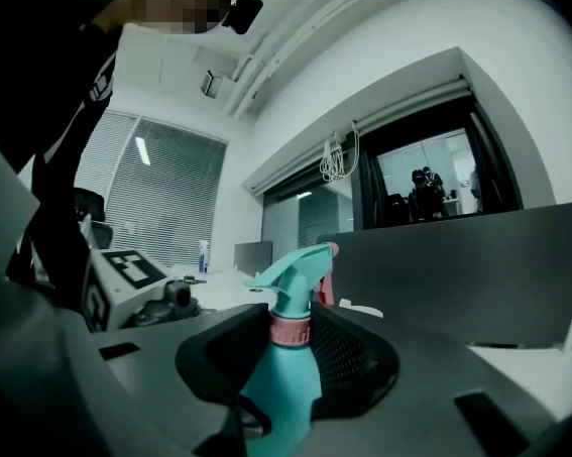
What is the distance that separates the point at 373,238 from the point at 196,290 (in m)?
0.716

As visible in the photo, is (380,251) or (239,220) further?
(239,220)

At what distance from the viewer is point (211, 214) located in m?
1.675

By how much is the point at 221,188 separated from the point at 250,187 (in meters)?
0.362

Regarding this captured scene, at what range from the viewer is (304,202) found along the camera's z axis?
5.123ft

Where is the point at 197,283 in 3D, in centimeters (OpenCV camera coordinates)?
(-46.4, 28.9, 71.1)

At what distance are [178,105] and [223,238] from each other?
1.861 meters

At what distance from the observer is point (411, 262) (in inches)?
10.48

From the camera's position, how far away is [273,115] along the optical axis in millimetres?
1425

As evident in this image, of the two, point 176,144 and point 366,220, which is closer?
point 366,220

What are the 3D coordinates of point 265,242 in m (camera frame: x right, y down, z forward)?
(-0.117, 0.082, 0.877)

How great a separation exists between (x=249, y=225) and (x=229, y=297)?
4.603 feet

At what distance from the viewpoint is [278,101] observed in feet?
4.576

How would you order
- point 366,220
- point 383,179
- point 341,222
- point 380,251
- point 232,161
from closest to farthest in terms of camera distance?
1. point 380,251
2. point 366,220
3. point 383,179
4. point 341,222
5. point 232,161

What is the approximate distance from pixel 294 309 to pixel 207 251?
1130 millimetres

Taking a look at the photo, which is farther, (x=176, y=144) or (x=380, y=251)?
(x=176, y=144)

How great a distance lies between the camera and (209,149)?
1.684 m

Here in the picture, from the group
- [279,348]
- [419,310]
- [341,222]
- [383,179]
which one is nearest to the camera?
[279,348]

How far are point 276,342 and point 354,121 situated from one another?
1096mm

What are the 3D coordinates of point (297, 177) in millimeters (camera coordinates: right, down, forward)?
(117, -549, 1578)

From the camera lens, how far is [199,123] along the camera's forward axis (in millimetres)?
1595

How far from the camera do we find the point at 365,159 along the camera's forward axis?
0.839 meters

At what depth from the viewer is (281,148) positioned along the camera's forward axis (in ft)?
3.756
